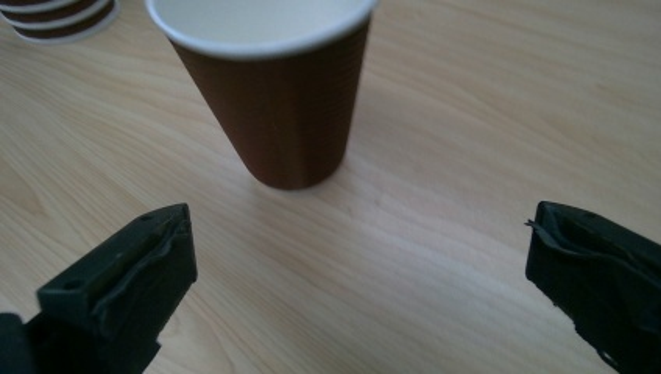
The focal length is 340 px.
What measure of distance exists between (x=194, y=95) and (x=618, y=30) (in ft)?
1.135

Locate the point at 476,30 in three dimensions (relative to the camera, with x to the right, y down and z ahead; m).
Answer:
(0.124, -0.133, 0.286)

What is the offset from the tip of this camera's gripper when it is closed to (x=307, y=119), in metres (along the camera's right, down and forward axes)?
(-0.018, -0.035, 0.031)

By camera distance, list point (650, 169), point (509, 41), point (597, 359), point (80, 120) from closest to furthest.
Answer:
point (597, 359) < point (650, 169) < point (80, 120) < point (509, 41)

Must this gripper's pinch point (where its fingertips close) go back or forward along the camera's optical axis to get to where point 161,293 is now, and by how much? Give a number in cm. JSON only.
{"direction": "back", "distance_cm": 4.1}

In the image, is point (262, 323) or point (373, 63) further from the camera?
point (373, 63)

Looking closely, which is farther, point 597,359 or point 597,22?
point 597,22

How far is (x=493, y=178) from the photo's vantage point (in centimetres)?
20.7

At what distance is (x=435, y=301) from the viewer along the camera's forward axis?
169 millimetres

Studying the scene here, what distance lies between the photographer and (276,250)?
18.6 cm

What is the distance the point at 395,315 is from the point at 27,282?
7.59 inches

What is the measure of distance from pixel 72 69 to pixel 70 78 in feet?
0.039

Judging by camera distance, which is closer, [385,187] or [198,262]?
[198,262]

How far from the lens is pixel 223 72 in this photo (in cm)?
11.7

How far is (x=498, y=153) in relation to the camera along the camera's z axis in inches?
8.54

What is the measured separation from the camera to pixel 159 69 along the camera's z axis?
27.1 cm

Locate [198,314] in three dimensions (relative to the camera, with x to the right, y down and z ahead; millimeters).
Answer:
(-65, 64, 168)

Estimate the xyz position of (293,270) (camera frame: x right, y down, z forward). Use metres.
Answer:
(-0.019, 0.044, 0.179)

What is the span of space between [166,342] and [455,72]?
258mm

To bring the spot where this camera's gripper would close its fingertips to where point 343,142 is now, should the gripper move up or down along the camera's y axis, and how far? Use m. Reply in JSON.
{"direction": "up", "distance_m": 0.031}

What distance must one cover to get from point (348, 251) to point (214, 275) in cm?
7.2

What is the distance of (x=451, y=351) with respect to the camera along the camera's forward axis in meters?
0.157

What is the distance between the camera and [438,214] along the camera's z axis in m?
0.195

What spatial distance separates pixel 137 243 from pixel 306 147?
10.5cm

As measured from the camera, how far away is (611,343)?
2.54 inches

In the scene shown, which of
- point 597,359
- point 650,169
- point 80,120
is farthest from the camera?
point 80,120

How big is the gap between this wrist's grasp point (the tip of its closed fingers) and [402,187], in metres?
0.100
